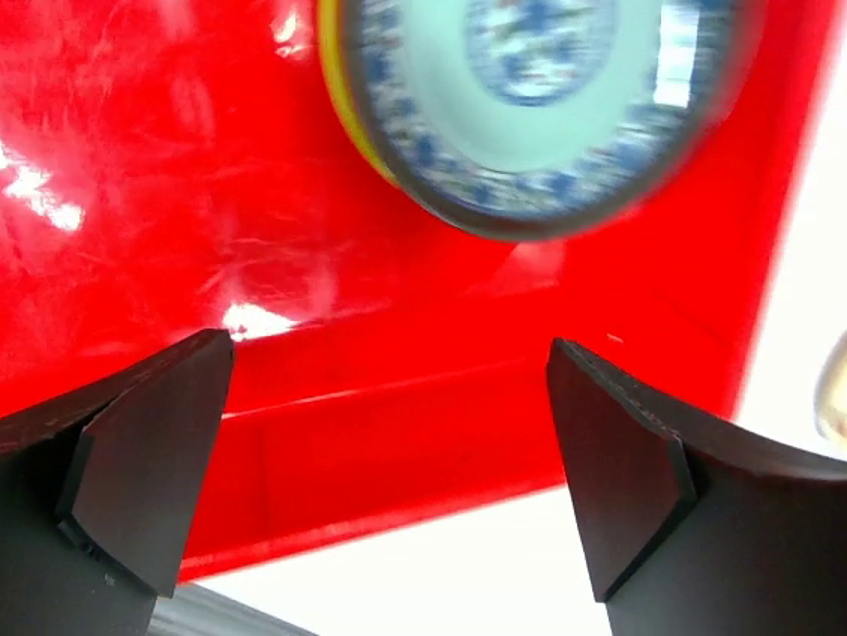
What's the approach distance from the fingertips to the blue-white patterned plate at [537, 59] (inches)?
4.5
Please report the left/right offset of the blue-white patterned plate at [537, 59] from the gripper. I need it in inches. Count right as positive.
+2.0
